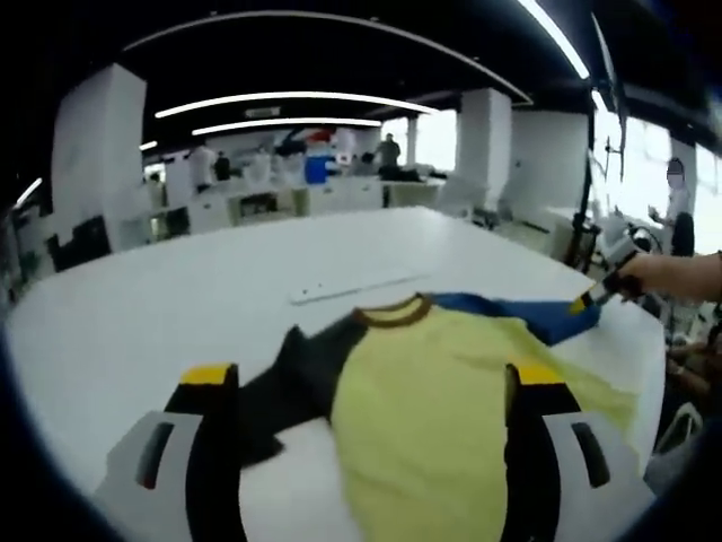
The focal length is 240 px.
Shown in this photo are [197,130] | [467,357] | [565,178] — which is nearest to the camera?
[467,357]

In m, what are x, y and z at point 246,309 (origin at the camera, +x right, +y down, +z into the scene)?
(-0.207, 0.075, 0.361)

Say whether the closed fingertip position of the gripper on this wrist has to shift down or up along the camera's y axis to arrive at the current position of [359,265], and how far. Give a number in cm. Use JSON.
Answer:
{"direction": "up", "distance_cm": 4.9}

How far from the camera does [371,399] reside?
0.712ft

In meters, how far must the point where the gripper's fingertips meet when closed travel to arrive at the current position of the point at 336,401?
0.118

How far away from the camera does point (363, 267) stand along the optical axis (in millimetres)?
526

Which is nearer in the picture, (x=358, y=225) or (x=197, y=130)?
(x=358, y=225)

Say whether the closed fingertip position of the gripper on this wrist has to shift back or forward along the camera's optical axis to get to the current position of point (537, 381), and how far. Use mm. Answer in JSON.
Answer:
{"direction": "back", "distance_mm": 52}

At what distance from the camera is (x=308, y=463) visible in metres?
0.152

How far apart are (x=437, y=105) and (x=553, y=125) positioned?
2.748 meters

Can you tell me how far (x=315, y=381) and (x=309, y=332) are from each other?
0.109 meters

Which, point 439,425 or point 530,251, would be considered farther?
point 530,251

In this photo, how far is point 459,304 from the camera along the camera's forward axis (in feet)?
1.258

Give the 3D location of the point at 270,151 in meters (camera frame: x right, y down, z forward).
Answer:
(-2.535, -2.878, 5.245)

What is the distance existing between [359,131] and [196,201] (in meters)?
5.238

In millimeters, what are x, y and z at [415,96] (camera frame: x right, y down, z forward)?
(1065, -3927, 4526)

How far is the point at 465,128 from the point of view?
12.701ft

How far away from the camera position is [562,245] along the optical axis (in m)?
1.459

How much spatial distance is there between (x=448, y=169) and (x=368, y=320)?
208.76 inches

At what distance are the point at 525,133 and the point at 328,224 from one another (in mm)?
4984

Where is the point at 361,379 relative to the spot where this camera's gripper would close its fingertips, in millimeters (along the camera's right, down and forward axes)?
(-7, 74, 117)

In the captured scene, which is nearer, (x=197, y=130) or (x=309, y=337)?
(x=309, y=337)

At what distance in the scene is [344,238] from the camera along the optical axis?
0.702 meters

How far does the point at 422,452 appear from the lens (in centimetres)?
16.3

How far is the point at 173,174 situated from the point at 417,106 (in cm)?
512.5

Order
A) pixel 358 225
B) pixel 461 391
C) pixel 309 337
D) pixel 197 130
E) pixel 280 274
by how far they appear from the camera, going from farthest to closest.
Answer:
pixel 197 130 > pixel 358 225 > pixel 280 274 > pixel 309 337 > pixel 461 391

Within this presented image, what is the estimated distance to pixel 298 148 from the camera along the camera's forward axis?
5258 mm
